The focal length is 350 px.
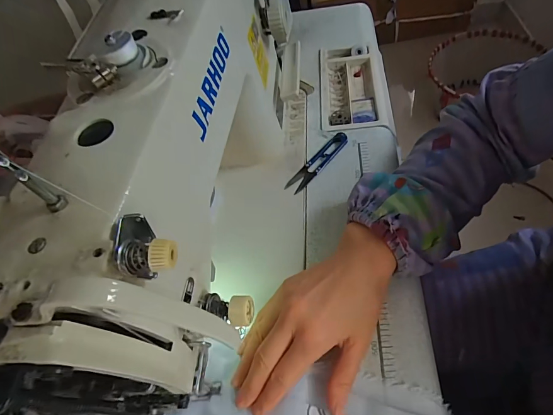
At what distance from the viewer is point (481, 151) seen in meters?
0.334

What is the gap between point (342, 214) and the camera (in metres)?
0.396

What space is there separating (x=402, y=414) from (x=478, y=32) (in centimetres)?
150.0

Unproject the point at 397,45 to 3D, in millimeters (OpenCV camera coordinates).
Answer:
(608, -808, 1674)

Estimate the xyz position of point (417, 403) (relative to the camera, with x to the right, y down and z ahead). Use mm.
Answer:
(119, 164, 284)

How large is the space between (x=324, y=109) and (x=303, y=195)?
15.3cm

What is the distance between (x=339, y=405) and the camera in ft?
0.925

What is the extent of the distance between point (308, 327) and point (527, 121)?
0.273 m

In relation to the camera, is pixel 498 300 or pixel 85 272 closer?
pixel 85 272

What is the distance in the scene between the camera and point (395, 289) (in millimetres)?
337

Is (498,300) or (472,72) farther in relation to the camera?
(472,72)

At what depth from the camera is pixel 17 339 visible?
15.1 centimetres

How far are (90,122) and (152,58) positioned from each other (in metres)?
0.059

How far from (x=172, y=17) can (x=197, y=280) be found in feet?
0.623

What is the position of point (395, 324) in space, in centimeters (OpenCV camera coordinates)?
(11.4, 11.1, 32.4)

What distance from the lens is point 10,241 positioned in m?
0.181

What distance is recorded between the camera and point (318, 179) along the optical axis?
426 millimetres

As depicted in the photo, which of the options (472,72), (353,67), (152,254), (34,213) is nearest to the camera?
(152,254)

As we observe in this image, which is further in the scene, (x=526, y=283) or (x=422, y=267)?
(x=526, y=283)

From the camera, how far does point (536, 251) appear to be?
1.507ft

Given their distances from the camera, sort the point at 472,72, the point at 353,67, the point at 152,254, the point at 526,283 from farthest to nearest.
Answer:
the point at 472,72
the point at 353,67
the point at 526,283
the point at 152,254

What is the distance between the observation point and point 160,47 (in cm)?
25.2

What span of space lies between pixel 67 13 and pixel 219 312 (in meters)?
0.624
